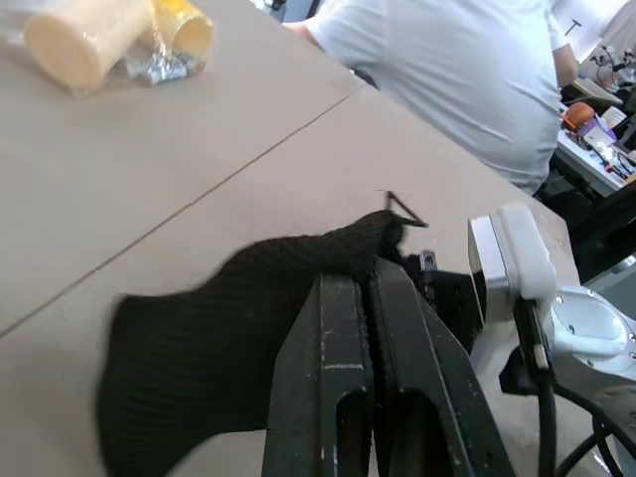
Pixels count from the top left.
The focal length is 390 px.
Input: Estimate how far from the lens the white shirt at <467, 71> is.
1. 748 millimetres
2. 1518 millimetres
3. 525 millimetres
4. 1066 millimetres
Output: 1.
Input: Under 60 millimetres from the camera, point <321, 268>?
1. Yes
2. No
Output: 2.
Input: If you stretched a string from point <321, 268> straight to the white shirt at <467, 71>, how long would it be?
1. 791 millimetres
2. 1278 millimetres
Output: 1.
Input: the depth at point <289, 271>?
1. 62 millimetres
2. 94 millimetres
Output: 2.
